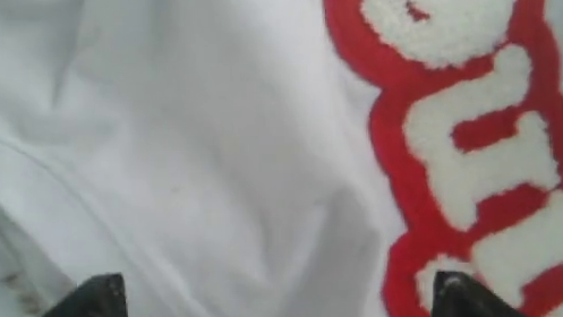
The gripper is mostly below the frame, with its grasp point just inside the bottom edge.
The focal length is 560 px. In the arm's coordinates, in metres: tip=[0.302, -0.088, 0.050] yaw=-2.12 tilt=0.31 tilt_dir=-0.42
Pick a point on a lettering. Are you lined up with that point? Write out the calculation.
Lettering: pixel (480, 179)
Where the gripper would land: (286, 261)
Offset right in the image ≈ 0.063 m
Offset up in the image ≈ 0.023 m
Image right, in the arm's axes = (cos(yaw), sin(yaw)) = (cos(-2.12), sin(-2.12)) = (-0.522, -0.853)
Image up, in the arm's axes = (-sin(yaw), cos(yaw)) = (0.853, -0.522)
Move = offset right × image right + offset up × image up = 0.063 × (-0.522, -0.853) + 0.023 × (0.853, -0.522) = (-0.013, -0.066) m
Goal = tip + move = (0.302, -0.088) + (-0.013, -0.066) = (0.289, -0.154) m
Distance to move = √((-0.013)² + (-0.066)²) = 0.067 m
Lined up (within 0.02 m)? 0.067 ≥ 0.02, so no
